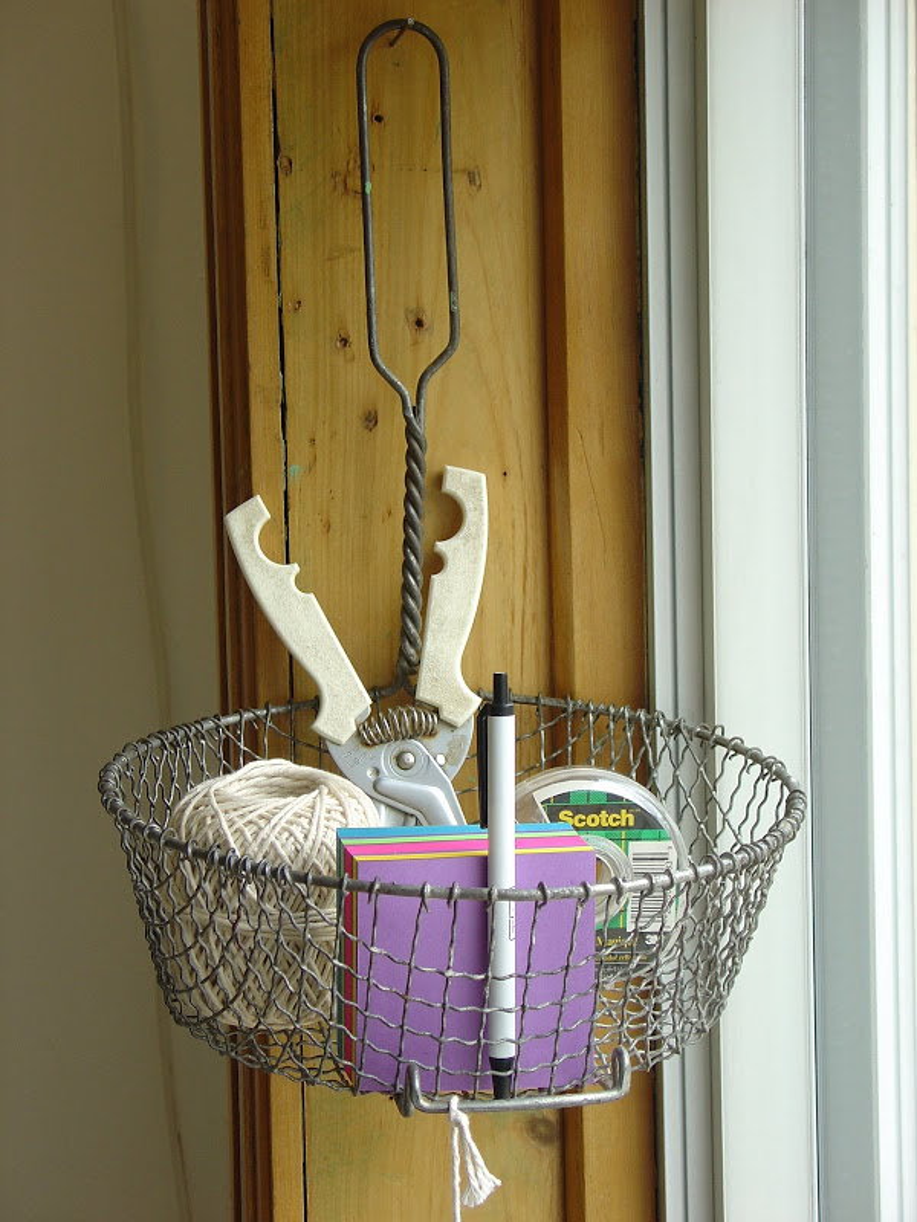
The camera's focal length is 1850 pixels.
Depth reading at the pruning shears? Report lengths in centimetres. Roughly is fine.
72 centimetres
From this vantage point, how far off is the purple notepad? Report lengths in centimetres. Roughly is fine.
56 centimetres
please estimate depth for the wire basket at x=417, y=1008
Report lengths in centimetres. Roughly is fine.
57 centimetres
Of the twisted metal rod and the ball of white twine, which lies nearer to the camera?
the ball of white twine
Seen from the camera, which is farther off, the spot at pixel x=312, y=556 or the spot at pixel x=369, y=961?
the spot at pixel x=312, y=556
